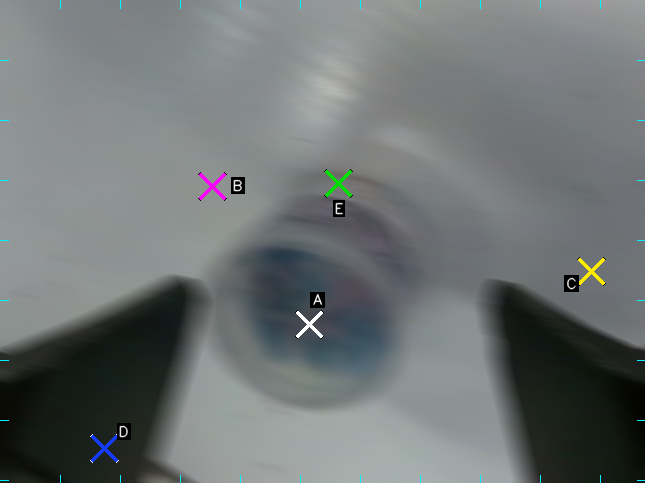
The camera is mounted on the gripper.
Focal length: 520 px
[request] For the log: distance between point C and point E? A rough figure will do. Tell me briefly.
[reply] Straight line: 4 in.
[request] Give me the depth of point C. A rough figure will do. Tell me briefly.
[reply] I'd estimate 7 in.
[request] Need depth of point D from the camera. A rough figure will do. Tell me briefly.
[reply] The camera is 4 in from point D.
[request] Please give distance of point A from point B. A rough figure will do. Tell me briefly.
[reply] My estimate is 3 in.
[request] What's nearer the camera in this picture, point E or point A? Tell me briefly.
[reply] Point A, it seems.
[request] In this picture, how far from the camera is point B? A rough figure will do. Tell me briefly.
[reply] I'd say 8 in.
